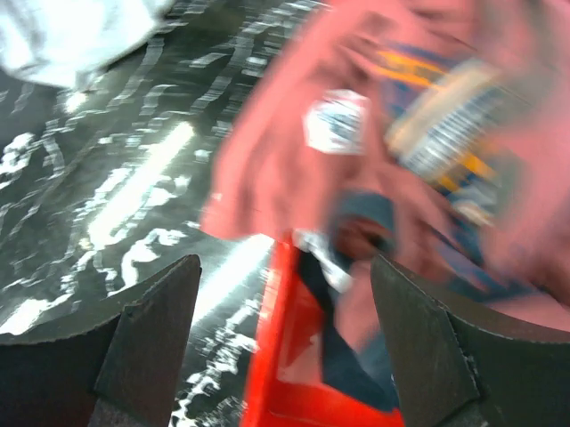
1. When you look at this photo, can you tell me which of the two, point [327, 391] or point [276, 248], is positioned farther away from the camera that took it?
Point [327, 391]
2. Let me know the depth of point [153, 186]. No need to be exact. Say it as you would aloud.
Thirty-five centimetres
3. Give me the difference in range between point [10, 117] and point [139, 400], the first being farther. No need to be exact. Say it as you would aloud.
Twenty-seven centimetres
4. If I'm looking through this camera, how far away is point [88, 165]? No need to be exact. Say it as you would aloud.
Thirty-six centimetres
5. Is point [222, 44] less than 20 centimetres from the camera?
Nope
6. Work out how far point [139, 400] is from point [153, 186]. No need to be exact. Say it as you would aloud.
Twenty-nine centimetres
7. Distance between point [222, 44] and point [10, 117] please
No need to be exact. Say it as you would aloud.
Twenty-four centimetres
